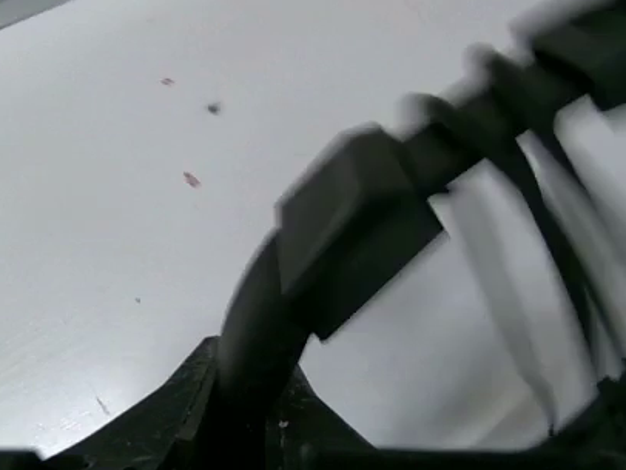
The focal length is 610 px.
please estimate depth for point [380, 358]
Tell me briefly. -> Looks like 50.7 centimeters.
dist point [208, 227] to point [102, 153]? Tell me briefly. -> I'd say 10.8 centimeters.
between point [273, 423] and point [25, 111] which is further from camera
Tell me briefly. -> The farther one is point [25, 111].
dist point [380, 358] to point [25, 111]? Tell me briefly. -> About 36.0 centimeters apart.
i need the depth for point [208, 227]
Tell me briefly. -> Looks like 50.4 centimeters.
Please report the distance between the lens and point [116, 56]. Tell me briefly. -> About 52.8 centimeters.
